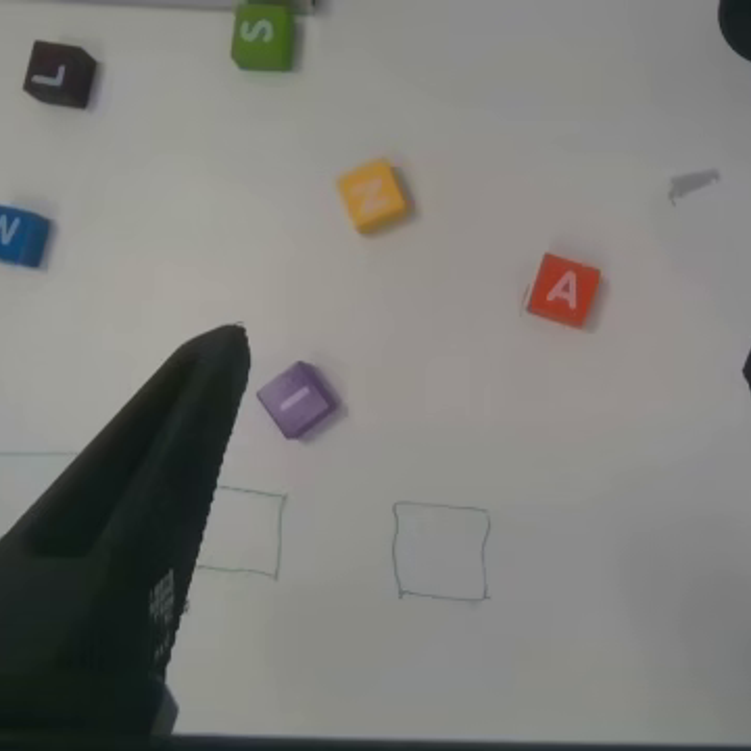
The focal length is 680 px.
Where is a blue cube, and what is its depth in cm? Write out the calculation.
Pixel: (11, 238)
Opposite edges: (5, 261), (18, 209)
Apparent size = √((18 - 5)² + (261 - 209)²) = 54 px
Real size ≈ 3.0 cm
Depth = focal length × real size / apparent size = 680 × 3.0 / 54 = 37.8 cm
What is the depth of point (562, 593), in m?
0.347
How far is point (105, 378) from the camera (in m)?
0.376
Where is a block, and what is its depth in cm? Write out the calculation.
Pixel: (61, 69)
Opposite edges: (55, 102), (66, 47)
Apparent size = √((66 - 55)² + (102 - 47)²) = 56 px
Real size ≈ 3.1 cm
Depth = focal length × real size / apparent size = 680 × 3.1 / 56 = 37.6 cm
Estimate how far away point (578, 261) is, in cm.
35.9
